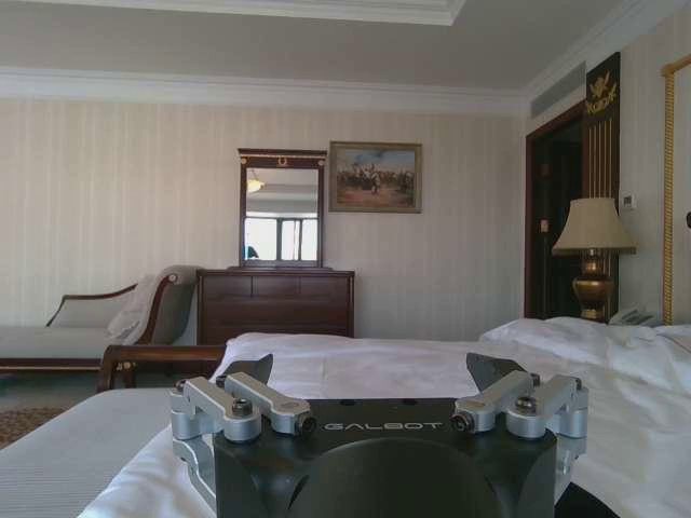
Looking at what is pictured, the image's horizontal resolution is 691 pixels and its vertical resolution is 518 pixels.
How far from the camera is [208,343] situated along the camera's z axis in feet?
10.20

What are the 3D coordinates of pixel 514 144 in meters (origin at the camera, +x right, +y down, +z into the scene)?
(1.504, -1.089, 3.824)

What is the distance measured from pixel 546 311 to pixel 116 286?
143.36 inches

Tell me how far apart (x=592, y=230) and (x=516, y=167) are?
5.159 ft

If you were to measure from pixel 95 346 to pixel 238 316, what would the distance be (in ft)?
3.12

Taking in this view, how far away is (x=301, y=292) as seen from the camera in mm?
3178

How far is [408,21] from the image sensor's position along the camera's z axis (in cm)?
275.1

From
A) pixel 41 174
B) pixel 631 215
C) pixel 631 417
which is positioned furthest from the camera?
pixel 41 174

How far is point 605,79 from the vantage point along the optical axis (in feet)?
8.96

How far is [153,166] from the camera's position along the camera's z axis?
3562 mm

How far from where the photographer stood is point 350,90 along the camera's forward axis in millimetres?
3709

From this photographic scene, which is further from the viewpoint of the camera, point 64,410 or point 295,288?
point 295,288

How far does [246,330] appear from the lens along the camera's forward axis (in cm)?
313.5

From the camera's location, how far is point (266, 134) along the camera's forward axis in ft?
11.96

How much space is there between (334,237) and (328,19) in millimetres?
1654

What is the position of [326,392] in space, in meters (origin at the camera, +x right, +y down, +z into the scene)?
(-0.046, 0.278, 0.927)

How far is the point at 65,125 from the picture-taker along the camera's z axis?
137.98 inches

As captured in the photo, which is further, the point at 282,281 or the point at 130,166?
the point at 130,166

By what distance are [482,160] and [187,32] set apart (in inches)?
100.78

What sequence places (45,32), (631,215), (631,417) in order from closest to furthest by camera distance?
(631,417), (631,215), (45,32)

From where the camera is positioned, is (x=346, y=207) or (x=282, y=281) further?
(x=346, y=207)

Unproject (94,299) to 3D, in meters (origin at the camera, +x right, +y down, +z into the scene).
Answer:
(-2.021, 0.278, 3.377)

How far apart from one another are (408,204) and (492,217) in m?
0.77
